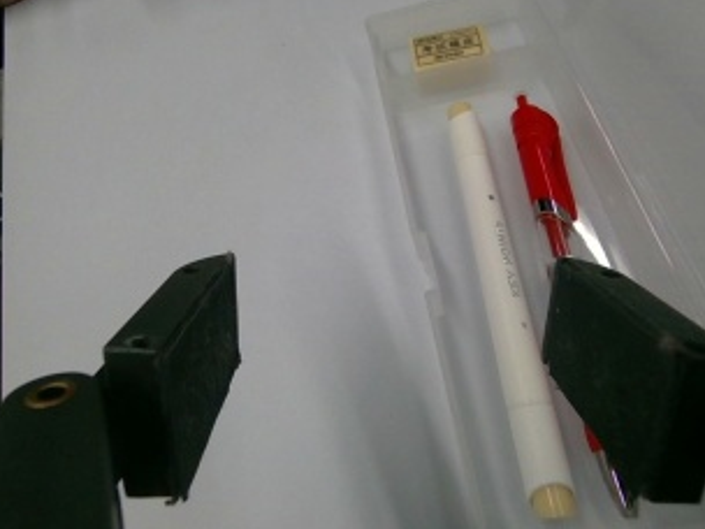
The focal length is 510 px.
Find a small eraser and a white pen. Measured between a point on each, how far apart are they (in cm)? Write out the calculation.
Small eraser: pixel (448, 47), depth ≈ 21.4 cm
White pen: pixel (506, 321), depth ≈ 15.4 cm
Gap across the image ≈ 10.8 cm
Depth gap = 21.4 - 15.4 = 6.0 cm
Distance = √(gap across the image² + depth gap²) = √(10.8² + 6.0²) = 12.4 cm
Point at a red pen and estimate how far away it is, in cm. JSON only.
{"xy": [546, 170], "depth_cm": 17.8}
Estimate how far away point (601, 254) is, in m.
0.170
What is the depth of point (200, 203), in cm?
22.0
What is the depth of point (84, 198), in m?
0.237
